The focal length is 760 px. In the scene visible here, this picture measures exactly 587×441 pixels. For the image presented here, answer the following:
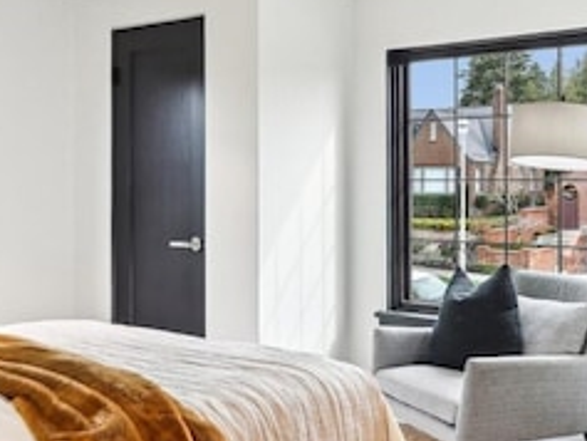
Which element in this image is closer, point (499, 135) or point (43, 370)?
point (43, 370)

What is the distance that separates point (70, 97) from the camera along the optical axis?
15.3 feet

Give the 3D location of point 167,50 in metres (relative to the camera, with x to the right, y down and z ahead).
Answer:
(-0.66, -0.92, 4.20)

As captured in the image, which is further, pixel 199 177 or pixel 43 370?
pixel 199 177

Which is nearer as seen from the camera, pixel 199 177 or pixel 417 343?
pixel 417 343

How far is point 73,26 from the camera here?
464 cm

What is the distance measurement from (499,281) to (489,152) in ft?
3.12

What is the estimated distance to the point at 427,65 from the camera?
4098mm

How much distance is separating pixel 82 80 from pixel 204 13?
1.01 metres

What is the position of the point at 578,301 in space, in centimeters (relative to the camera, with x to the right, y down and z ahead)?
(125, 35, 322)

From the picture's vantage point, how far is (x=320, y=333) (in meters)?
4.17

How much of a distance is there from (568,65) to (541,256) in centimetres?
96

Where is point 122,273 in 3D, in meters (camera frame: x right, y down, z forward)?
(-0.93, 0.29, 4.48)

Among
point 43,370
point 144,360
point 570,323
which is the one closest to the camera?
point 43,370

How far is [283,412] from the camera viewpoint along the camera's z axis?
6.28 feet

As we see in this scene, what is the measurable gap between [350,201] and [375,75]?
727mm

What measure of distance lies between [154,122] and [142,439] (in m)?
2.92

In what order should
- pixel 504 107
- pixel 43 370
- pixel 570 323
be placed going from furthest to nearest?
pixel 504 107 > pixel 570 323 > pixel 43 370

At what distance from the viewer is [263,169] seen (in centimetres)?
379

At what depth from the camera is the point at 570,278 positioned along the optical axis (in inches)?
131

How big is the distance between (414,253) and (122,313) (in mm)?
1675

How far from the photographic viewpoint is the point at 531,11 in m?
3.61

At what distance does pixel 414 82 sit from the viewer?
416 cm
